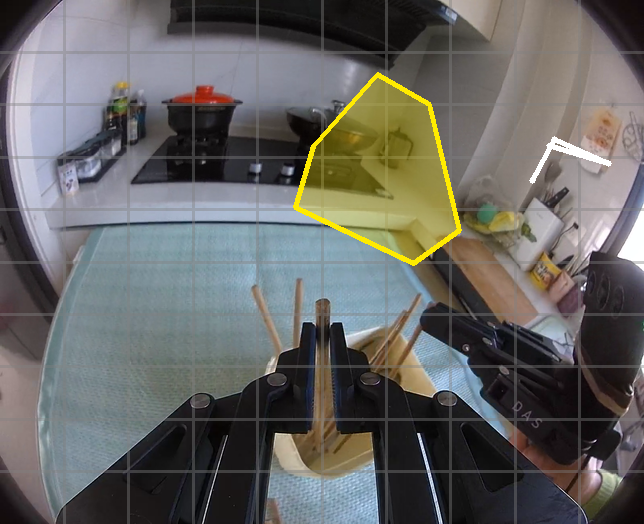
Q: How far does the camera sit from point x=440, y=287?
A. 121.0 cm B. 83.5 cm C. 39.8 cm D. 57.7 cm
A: D
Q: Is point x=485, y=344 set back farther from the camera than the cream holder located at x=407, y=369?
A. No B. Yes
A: A
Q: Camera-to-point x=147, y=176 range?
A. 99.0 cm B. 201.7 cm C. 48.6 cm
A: C
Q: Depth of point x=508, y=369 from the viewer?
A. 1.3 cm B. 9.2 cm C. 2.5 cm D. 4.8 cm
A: B
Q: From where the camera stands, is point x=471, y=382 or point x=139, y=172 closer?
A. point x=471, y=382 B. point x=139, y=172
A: A
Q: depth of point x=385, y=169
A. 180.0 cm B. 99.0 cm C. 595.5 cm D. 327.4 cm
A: B
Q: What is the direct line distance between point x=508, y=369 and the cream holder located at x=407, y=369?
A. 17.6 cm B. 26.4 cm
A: A
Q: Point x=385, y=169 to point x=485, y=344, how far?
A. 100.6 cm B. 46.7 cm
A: A
